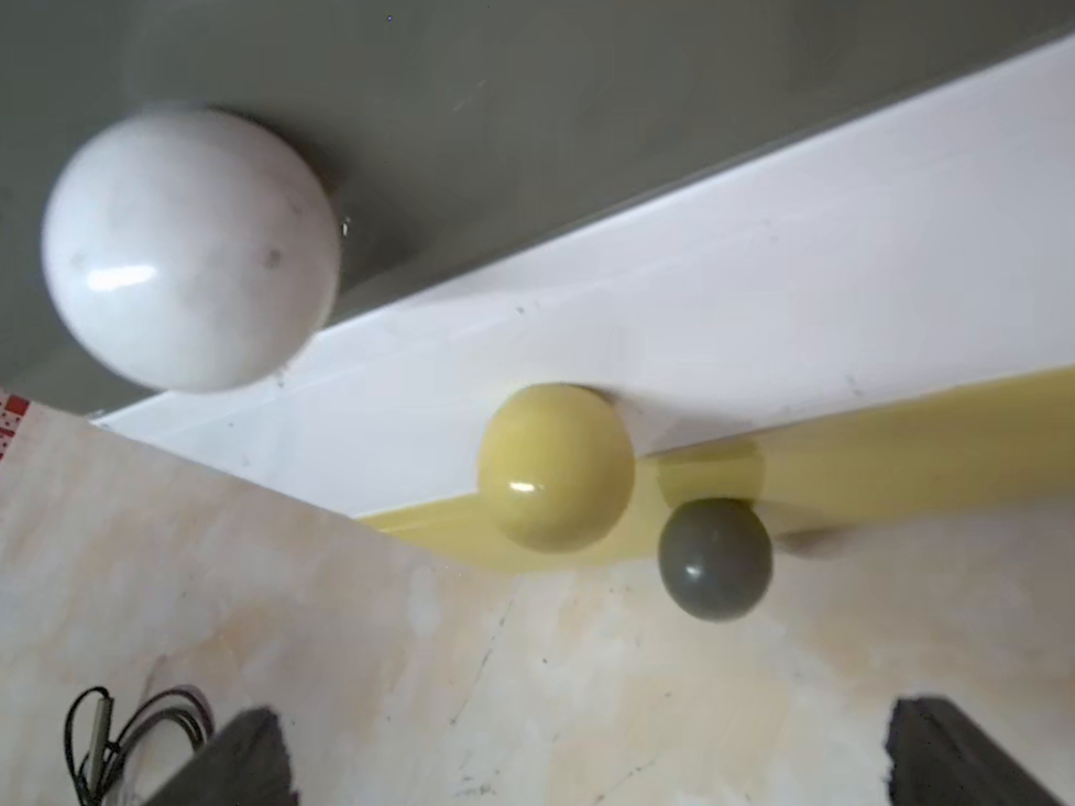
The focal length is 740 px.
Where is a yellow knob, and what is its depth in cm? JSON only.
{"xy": [558, 455], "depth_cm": 12.3}
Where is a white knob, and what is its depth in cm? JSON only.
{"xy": [192, 240], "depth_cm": 7.2}
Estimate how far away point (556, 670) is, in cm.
23.7
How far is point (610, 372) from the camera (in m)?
0.130
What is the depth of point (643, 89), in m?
0.078
